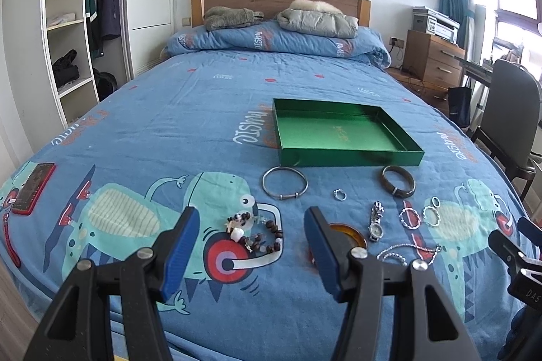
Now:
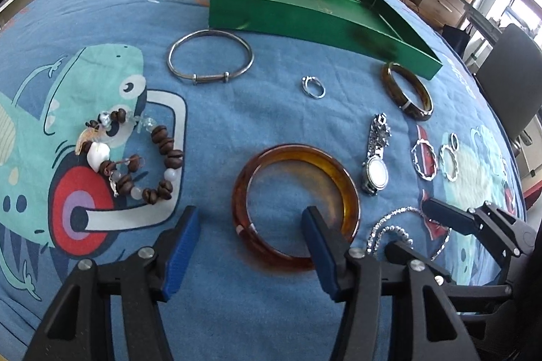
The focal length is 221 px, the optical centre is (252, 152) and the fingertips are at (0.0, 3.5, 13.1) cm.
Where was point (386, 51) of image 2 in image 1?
[383, 158]
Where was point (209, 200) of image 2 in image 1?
[296, 250]
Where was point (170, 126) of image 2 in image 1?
[273, 220]
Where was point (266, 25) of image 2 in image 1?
[311, 161]
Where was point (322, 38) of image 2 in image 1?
[342, 163]
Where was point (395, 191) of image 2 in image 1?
[388, 238]
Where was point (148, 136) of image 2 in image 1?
[263, 225]
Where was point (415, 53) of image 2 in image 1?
[401, 154]
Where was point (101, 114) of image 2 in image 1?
[237, 214]
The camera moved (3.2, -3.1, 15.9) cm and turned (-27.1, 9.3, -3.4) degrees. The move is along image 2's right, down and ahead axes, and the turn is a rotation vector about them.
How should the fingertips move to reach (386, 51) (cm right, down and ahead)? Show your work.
Same point in image 1: (383, 158)
Lens distortion: too large to triangulate
Estimated depth ≈ 19.5 cm
Right of the camera ≈ 15.0 cm
Down from the camera ≈ -11.2 cm
Offset = (right, down, depth) − fingertips = (15.0, -11.2, 19.5) − (0.0, 3.5, 13.1) = (15.0, -14.7, 6.4) cm
Is that point where the fingertips would close? no
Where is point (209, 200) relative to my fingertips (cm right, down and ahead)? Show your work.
Same point in image 1: (296, 250)
Lens distortion: too large to triangulate
Estimated depth ≈ 11.9 cm
Right of the camera = (x − centre x) × depth ÷ focal length = (209 − 252) × 11.9 ÷ 221 = -2.3 cm
Down from the camera = (y − centre y) × depth ÷ focal length = (200 − 152) × 11.9 ÷ 221 = 2.6 cm
Offset = (right, down, depth) − fingertips = (-2.3, 2.6, 11.9) − (0.0, 3.5, 13.1) = (-2.3, -0.9, -1.2) cm
Is that point where the fingertips would close? maybe
